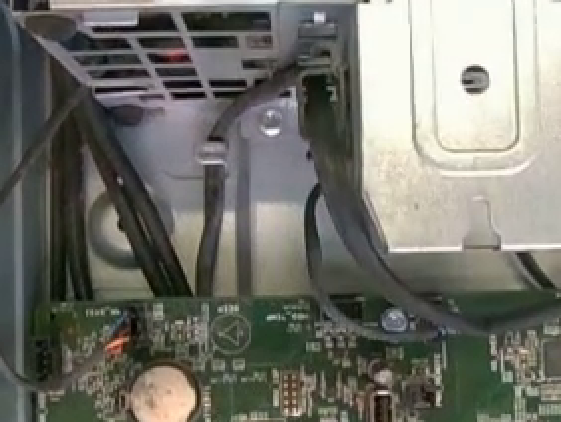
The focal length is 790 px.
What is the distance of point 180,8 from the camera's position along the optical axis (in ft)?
0.57

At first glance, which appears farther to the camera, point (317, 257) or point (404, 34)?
point (317, 257)

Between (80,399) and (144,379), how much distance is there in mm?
22

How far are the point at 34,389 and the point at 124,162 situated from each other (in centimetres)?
7.6

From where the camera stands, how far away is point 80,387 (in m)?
0.24

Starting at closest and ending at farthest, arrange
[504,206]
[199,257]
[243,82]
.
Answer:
[504,206], [243,82], [199,257]

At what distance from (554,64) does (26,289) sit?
0.16 metres

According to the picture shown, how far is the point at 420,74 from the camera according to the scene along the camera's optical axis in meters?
0.17

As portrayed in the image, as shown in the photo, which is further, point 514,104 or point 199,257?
point 199,257

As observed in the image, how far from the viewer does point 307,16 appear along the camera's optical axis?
0.583 ft

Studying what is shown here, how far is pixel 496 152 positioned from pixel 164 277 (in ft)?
0.42

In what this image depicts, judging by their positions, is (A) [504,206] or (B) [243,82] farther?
(B) [243,82]

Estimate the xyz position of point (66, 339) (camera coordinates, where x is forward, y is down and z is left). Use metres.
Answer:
(0.242, 0.039, 0.065)

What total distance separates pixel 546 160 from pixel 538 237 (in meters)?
0.02

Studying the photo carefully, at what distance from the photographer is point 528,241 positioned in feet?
0.53

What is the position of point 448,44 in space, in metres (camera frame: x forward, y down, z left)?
(0.166, -0.035, -0.035)

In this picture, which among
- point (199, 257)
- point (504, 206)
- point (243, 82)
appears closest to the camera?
point (504, 206)

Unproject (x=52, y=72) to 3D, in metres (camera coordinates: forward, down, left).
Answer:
(0.250, -0.043, 0.071)

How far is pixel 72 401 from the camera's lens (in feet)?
0.79

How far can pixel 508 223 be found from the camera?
16.2cm

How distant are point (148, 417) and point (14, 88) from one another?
0.347 feet

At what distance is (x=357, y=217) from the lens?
0.17 metres

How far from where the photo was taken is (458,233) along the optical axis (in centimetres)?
16.2
